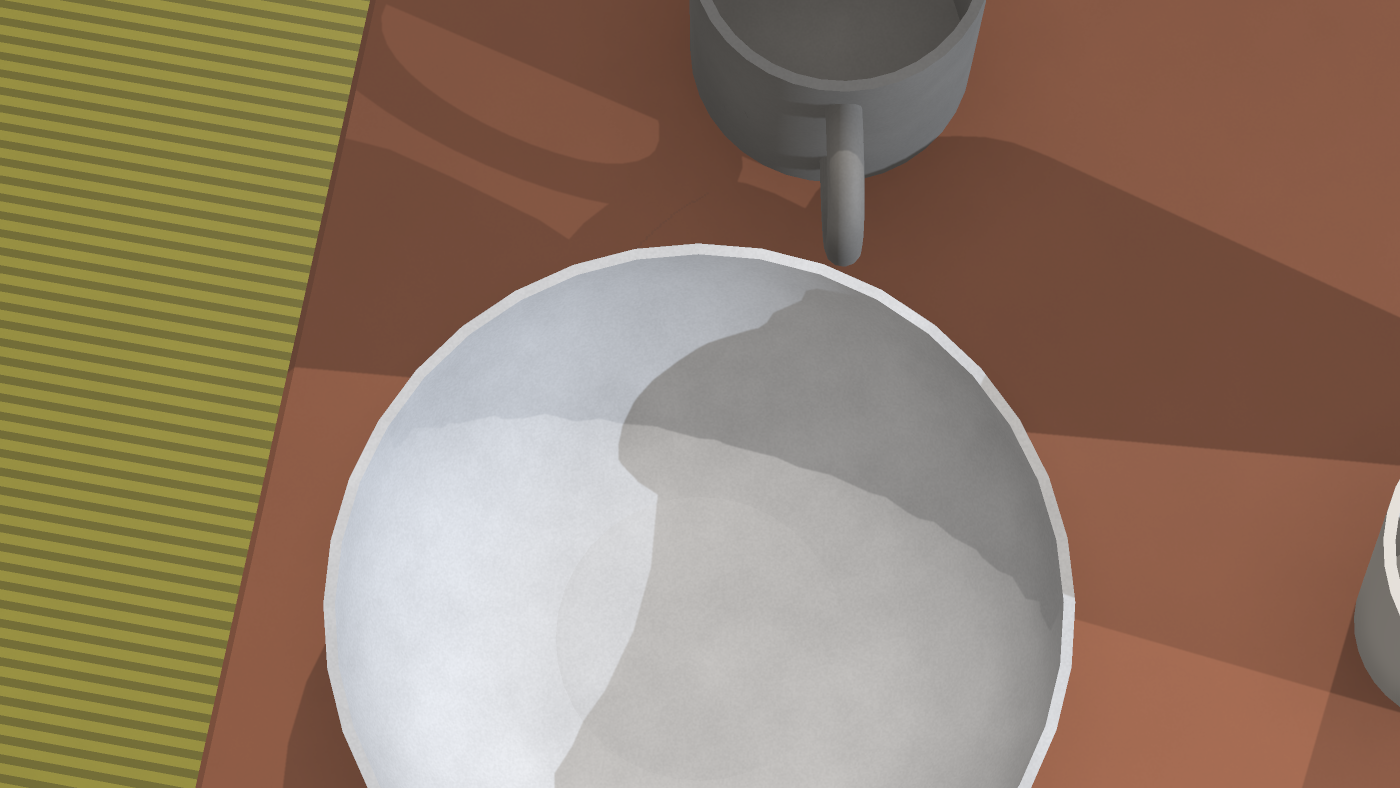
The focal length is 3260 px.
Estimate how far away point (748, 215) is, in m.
0.93
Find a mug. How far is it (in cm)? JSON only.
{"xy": [833, 111], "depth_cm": 86.7}
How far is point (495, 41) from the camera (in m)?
0.94
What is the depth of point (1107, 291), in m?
0.92
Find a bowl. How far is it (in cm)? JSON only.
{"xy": [699, 545], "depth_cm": 90.1}
